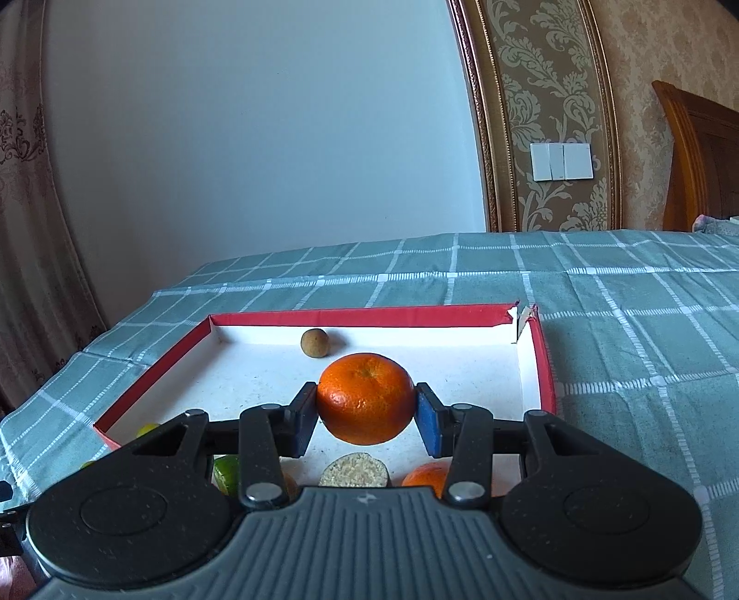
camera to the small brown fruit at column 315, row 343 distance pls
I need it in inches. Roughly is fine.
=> 11 inches.
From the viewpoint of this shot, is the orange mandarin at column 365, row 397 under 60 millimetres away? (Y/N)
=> N.
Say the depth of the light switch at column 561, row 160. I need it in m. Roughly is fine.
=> 0.66 metres.
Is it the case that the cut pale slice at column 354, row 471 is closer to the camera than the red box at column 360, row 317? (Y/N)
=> Y.
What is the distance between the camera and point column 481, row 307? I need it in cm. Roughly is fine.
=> 27 centimetres.
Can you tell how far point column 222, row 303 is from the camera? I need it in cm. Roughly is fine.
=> 48 centimetres.
